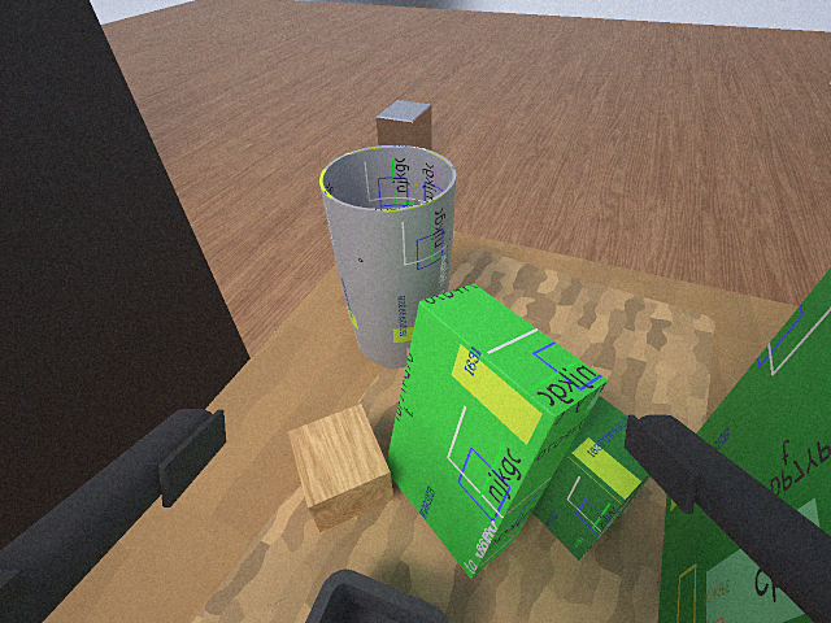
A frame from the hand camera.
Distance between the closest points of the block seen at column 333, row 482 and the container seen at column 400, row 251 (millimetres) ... 52
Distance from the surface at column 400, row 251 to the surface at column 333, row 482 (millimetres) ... 125
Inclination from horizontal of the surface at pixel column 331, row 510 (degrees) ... 90
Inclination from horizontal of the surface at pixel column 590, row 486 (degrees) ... 89
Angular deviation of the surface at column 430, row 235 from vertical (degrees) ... 1
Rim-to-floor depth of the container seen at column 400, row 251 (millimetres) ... 127
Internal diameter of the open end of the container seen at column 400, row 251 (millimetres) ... 73
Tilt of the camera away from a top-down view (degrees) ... 46
